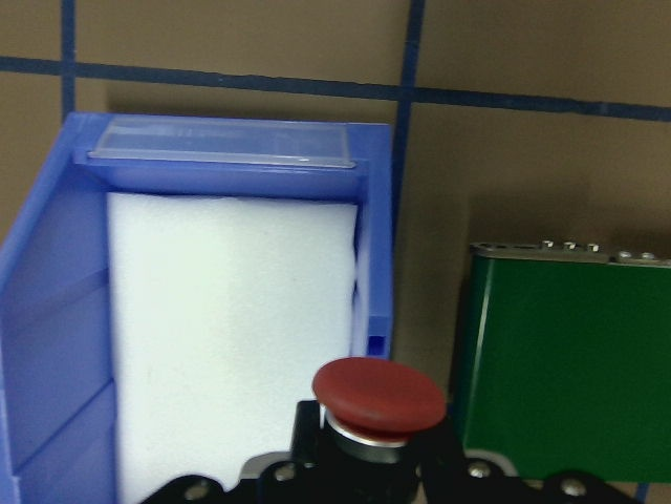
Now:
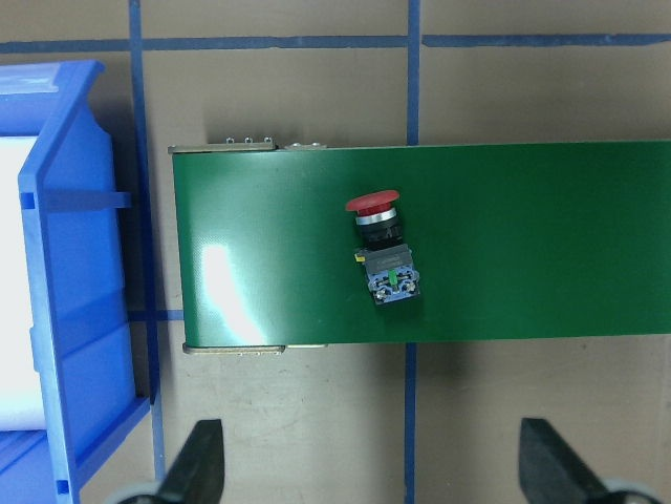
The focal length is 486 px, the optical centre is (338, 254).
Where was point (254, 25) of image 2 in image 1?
[553, 84]
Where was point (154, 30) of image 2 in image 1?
[431, 79]
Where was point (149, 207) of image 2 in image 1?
hidden
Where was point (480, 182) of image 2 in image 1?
out of view
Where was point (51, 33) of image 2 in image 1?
[303, 69]
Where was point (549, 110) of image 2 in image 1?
out of view
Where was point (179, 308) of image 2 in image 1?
hidden
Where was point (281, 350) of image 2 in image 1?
hidden
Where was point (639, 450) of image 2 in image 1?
out of view
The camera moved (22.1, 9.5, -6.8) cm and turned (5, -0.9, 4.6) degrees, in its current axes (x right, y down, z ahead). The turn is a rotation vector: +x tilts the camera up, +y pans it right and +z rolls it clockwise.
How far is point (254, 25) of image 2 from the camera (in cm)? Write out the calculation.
Same point in image 1: (553, 84)
Lens distortion: small
With the camera's turn undone = (553, 84) rotated by (-5, 0.9, -4.6) degrees = (544, 113)
Disparity in x = 544 − 254 = 290 px
Pixels from centre = 544 − 338 = 206 px
Depth = (focal length × move right − pixels from centre × move ahead) / disparity = (486 × 22.1 − 206 × (-6.8)) / 290 = (10740.6 − (-1400.8)) / 290 = 12141.4 / 290 = 41.9 cm
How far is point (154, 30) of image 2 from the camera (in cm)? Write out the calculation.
Same point in image 1: (431, 79)
Lens distortion: small
With the camera's turn undone = (431, 79) rotated by (-5, 0.9, -4.6) degrees = (424, 118)
Disparity in x = 424 − 154 = 270 px
Pixels from centre = 424 − 338 = 86 px
Depth = (focal length × move right − pixels from centre × move ahead) / disparity = (486 × 22.1 − 86 × (-6.8)) / 270 = (10740.6 − (-584.8)) / 270 = 11325.4 / 270 = 41.9 cm
